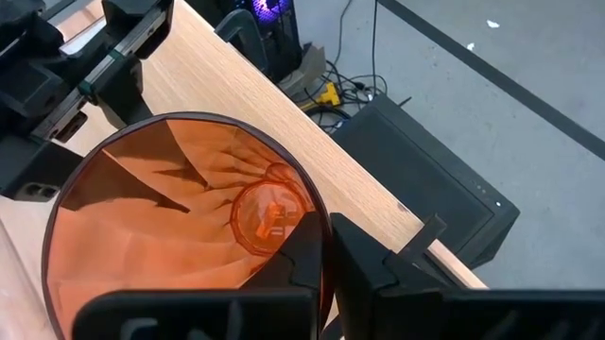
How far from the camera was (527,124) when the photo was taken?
1.315 meters

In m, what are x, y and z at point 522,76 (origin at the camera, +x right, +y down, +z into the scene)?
(1.008, -0.433, 1.386)

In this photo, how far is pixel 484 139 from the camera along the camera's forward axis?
1.312 m

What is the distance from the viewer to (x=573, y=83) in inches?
53.29

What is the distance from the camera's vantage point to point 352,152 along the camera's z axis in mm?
810

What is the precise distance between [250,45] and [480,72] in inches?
50.62

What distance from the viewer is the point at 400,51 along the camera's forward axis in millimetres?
1477

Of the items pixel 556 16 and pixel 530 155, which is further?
pixel 556 16

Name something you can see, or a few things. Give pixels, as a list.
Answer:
- tumbler (180, 217)

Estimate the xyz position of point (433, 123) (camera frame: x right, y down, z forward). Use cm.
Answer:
(58.7, -21.3, 135.4)

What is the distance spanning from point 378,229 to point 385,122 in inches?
24.55

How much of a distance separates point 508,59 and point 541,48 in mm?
166

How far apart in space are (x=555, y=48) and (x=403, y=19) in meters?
0.702

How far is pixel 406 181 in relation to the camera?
77.0 centimetres

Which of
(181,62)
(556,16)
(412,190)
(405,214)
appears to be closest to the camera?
(405,214)

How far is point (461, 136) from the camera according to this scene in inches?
52.19

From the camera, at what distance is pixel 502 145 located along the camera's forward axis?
1297mm

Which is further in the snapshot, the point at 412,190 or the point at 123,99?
the point at 412,190
